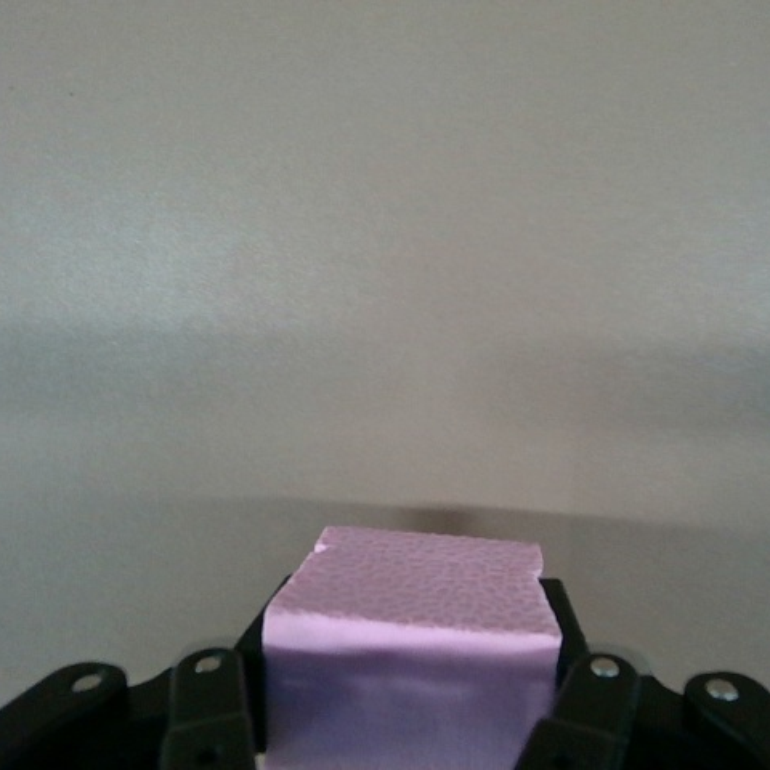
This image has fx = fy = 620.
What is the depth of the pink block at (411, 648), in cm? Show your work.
True size: about 5.6 cm
Edge pixels: (263, 648), (559, 648)
Size in the image = 559 - 263 = 296 px
Distance from the camera = focal length * true size / size in the image = 620 * 5.6 / 296 = 11.7 cm
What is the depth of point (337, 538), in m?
0.162
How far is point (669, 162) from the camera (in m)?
0.202
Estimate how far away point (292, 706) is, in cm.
11.9
